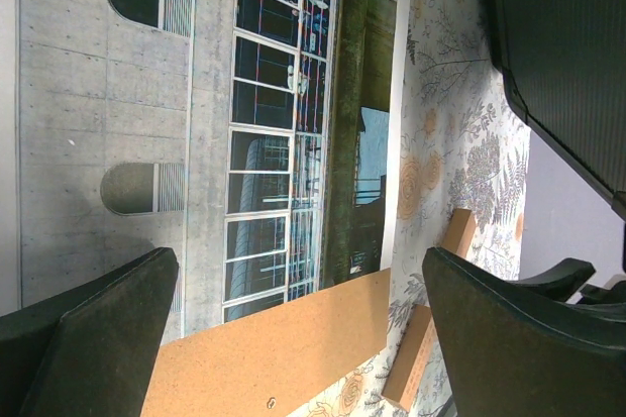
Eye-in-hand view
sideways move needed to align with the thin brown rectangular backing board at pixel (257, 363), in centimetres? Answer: 2.0 left
